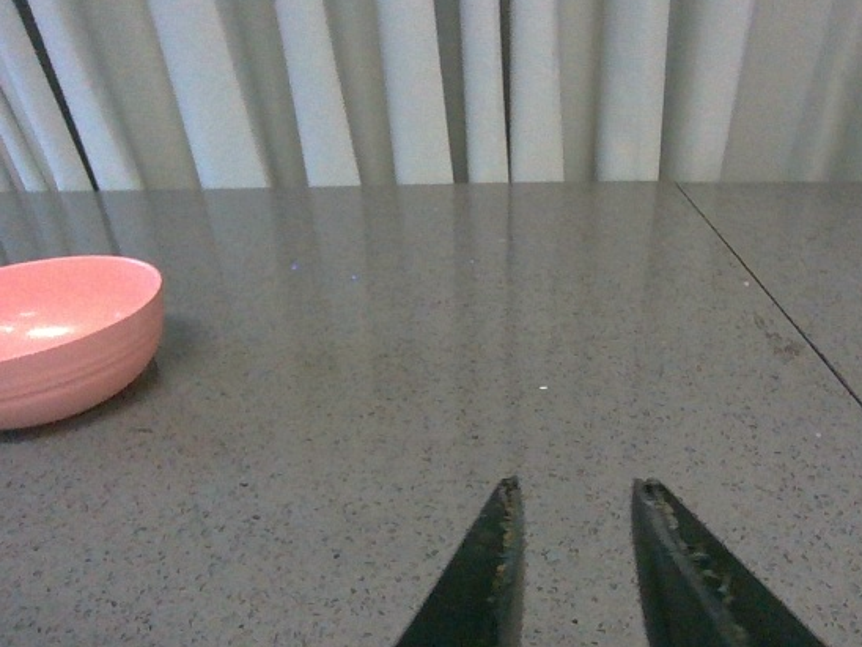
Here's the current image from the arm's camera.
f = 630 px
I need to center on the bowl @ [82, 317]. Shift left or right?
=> left
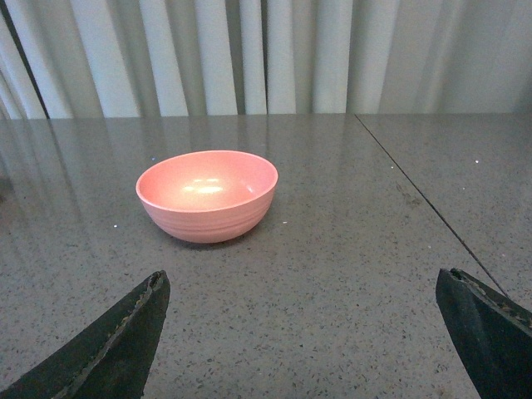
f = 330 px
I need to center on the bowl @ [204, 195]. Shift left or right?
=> left
